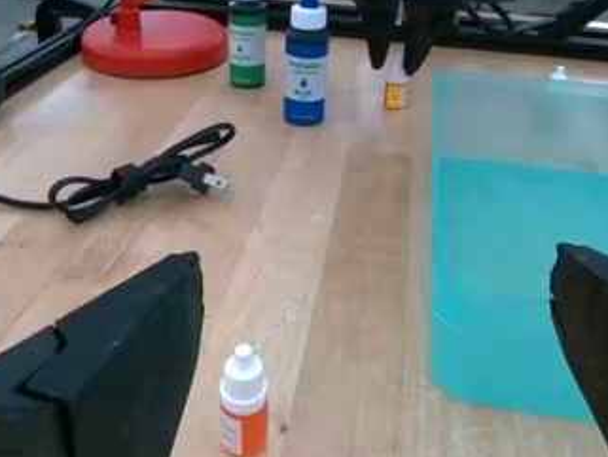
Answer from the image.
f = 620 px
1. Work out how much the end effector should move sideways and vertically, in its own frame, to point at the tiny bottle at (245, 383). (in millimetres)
It's 38 millimetres to the left and 111 millimetres down.
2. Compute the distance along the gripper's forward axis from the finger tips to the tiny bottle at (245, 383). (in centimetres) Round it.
Roughly 10 centimetres ahead of the tips.
